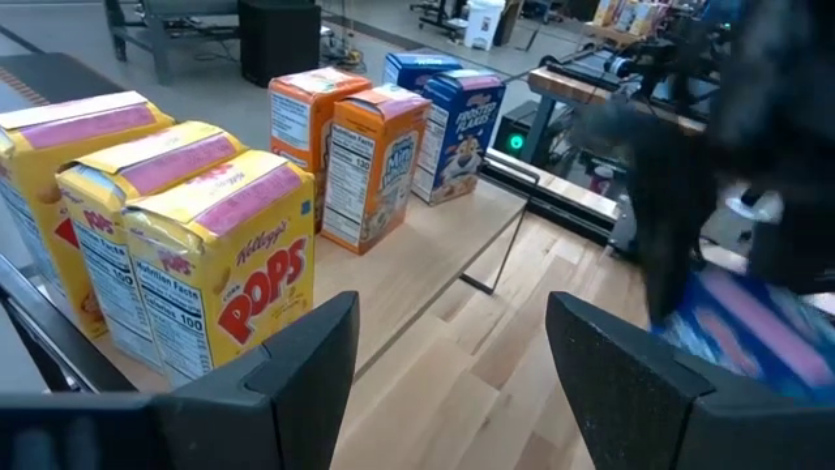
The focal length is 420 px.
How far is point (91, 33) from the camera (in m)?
3.51
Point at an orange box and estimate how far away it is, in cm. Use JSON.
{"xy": [381, 115], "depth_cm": 28.3}
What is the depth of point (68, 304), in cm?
23.6
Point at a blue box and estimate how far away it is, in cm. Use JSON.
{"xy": [465, 92], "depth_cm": 37.2}
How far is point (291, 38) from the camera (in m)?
3.24
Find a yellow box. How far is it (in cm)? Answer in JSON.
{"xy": [222, 230], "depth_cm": 16.5}
